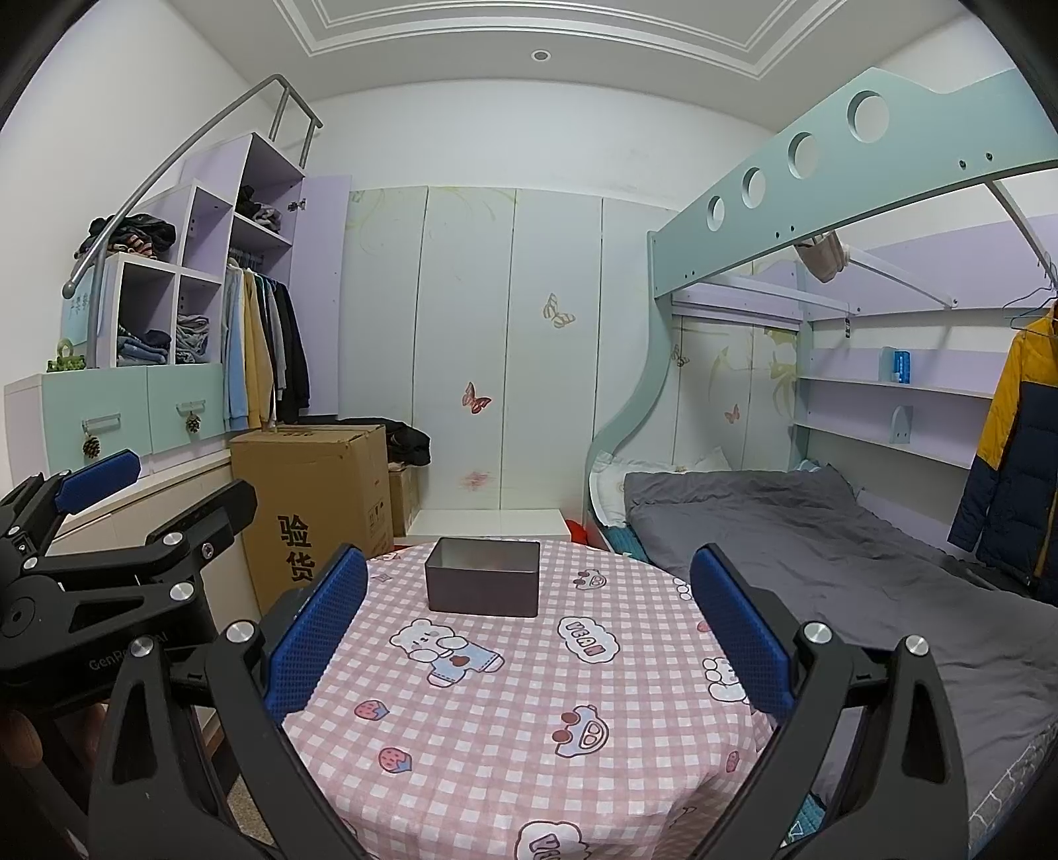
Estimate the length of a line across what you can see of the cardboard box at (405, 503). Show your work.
Real size ≈ 25.4 cm
Edge pixels: (402, 463), (407, 530)
Size in pixels = √((407 - 402)² + (530 - 463)²) = 67 px
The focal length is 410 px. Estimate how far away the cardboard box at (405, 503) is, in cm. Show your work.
Distance from the camera = focal length · real size / size in pixels = 410 · 25.4 / 67 = 155.4 cm
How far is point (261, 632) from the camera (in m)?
0.06
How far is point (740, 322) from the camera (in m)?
1.73
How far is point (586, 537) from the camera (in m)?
1.73
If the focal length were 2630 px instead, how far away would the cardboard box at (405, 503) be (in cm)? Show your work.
Distance from the camera = focal length · real size / size in pixels = 2630 · 25.4 / 67 = 997.0 cm
